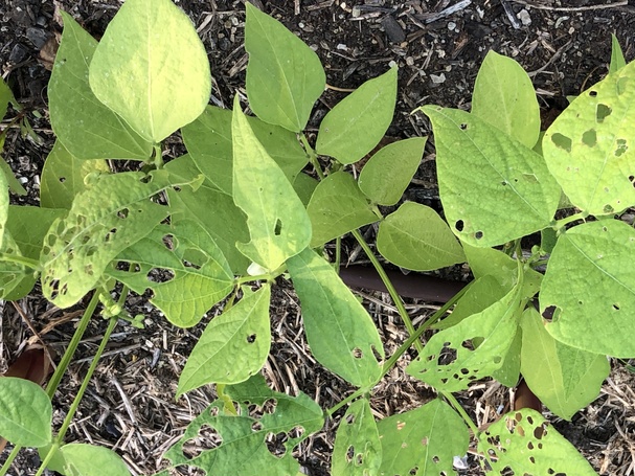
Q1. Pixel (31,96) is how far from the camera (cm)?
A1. 64 centimeters from the camera.

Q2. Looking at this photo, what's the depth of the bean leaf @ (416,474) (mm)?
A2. The camera is 480 millimeters from the bean leaf @ (416,474).

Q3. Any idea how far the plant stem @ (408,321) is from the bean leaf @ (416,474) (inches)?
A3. I get 4 inches.

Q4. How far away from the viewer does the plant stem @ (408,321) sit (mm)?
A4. Around 544 millimeters.

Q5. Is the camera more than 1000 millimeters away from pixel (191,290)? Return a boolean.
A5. false

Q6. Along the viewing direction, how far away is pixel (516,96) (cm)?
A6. Close to 55 centimeters.

